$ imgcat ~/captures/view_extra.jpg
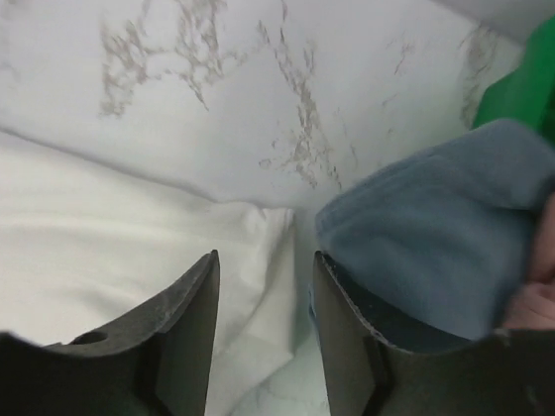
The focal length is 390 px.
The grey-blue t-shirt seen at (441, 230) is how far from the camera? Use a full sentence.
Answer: Along the camera's viewing axis, the grey-blue t-shirt seen at (441, 230) is 13 centimetres out.
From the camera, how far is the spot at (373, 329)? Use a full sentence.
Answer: The spot at (373, 329) sits 8 centimetres from the camera.
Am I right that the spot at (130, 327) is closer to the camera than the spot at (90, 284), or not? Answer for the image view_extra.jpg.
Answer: Yes
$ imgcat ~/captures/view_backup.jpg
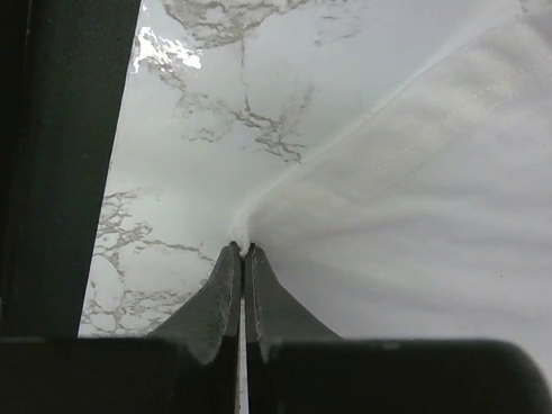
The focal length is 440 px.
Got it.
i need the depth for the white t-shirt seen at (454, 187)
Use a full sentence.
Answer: The distance between the camera and the white t-shirt seen at (454, 187) comes out to 14 centimetres.
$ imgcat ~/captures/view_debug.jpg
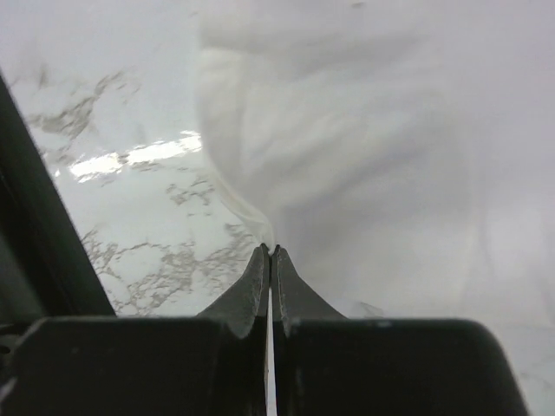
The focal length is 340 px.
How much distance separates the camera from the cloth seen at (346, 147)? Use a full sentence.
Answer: The camera is separated from the cloth seen at (346, 147) by 18 centimetres.
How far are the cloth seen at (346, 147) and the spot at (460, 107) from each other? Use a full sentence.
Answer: Measured in 3D, the distance from the cloth seen at (346, 147) to the spot at (460, 107) is 6 centimetres.
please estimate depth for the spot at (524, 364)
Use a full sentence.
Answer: The depth of the spot at (524, 364) is 26 centimetres.
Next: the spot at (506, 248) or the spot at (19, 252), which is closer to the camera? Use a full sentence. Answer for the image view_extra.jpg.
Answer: Of the spot at (506, 248) and the spot at (19, 252), nearest the camera position is the spot at (506, 248).
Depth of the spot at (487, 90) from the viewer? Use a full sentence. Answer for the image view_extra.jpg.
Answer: The z-distance from the camera to the spot at (487, 90) is 22 centimetres.
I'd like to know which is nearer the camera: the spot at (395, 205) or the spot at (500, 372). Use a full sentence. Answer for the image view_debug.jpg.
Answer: Looking at the spot at (395, 205) and the spot at (500, 372), the camera sits closer to the spot at (500, 372).
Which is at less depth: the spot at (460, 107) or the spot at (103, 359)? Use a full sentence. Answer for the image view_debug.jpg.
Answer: Of the spot at (103, 359) and the spot at (460, 107), the one nearer the lens is the spot at (103, 359).
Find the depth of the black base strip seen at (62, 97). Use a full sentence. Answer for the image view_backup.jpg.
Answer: Relative to the camera, the black base strip seen at (62, 97) sits at a depth of 13 centimetres.
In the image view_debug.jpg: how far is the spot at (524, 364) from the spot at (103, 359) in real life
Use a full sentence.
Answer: Taking depth into account, the spot at (103, 359) and the spot at (524, 364) are 32 centimetres apart.
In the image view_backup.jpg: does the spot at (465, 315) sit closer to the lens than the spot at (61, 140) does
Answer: No
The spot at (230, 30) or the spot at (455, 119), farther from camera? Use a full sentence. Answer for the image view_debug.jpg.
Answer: Of the spot at (230, 30) and the spot at (455, 119), the one with the larger depth is the spot at (455, 119).
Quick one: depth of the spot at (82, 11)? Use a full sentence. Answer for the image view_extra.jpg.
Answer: The depth at the spot at (82, 11) is 20 centimetres.
